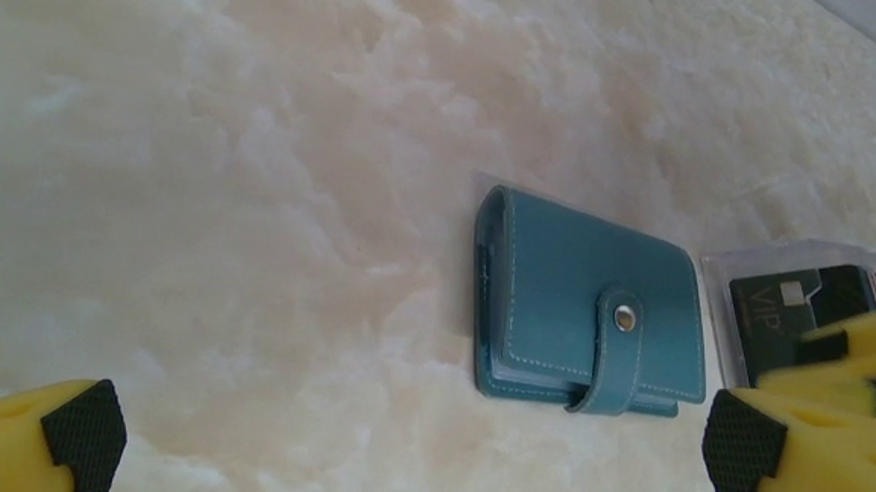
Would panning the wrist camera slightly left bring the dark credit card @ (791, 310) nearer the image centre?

no

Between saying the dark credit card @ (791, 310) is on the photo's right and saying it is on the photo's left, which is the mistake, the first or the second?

the second

